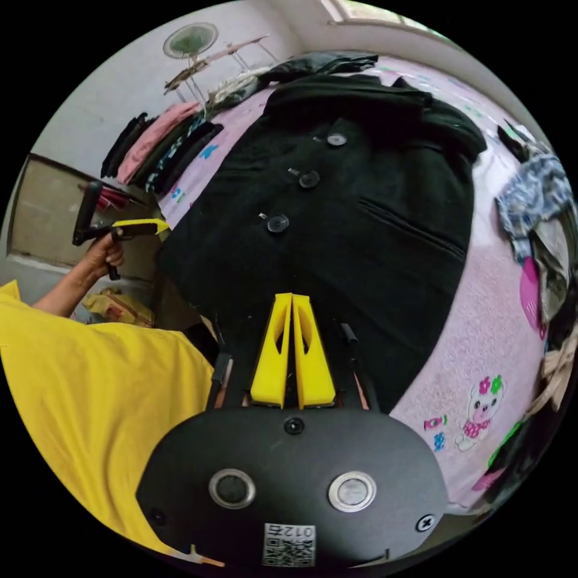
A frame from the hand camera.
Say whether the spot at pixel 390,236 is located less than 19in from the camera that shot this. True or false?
True.
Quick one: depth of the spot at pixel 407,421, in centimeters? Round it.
17cm.
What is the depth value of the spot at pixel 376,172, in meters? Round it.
0.23m.
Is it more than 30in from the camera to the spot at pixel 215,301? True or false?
False.
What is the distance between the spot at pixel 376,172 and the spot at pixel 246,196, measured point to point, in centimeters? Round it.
26cm.
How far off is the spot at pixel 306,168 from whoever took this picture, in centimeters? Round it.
27cm.
